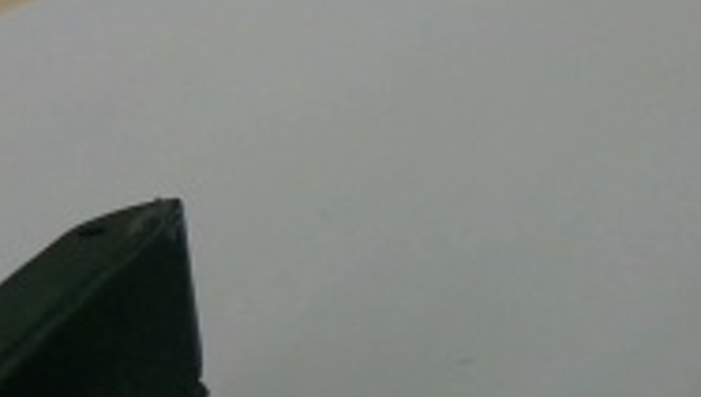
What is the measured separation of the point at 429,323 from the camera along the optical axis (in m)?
0.221

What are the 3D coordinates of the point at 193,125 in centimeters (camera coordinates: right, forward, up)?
(-5.4, 30.3, 2.6)

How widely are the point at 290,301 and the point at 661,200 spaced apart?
0.114 meters

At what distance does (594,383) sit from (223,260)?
0.115m

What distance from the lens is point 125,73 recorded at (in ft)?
1.101

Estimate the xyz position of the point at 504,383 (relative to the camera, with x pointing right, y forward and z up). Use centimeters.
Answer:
(3.9, 20.3, -4.7)

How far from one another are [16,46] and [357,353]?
225 millimetres

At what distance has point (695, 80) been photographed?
27.6cm

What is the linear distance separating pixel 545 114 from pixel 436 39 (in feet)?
0.215

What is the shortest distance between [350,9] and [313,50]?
31 millimetres

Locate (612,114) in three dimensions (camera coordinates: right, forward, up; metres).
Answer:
(0.090, 0.270, 0.029)

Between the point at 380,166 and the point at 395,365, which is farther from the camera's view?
the point at 380,166

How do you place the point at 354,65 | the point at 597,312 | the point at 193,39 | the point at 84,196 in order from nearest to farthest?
the point at 597,312 < the point at 84,196 < the point at 354,65 < the point at 193,39

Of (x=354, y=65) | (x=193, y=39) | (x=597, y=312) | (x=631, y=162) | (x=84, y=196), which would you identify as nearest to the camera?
(x=597, y=312)

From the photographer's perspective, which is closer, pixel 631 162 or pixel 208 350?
pixel 208 350

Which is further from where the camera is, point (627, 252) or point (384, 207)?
point (384, 207)

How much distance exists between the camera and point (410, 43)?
32.1 centimetres

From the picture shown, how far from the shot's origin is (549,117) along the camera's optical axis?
0.900ft

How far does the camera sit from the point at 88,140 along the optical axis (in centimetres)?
30.6

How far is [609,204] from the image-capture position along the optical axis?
0.240 m

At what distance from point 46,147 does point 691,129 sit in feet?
0.735

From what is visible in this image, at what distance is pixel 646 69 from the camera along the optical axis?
28.5cm

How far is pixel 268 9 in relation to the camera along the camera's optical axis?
1.168 feet
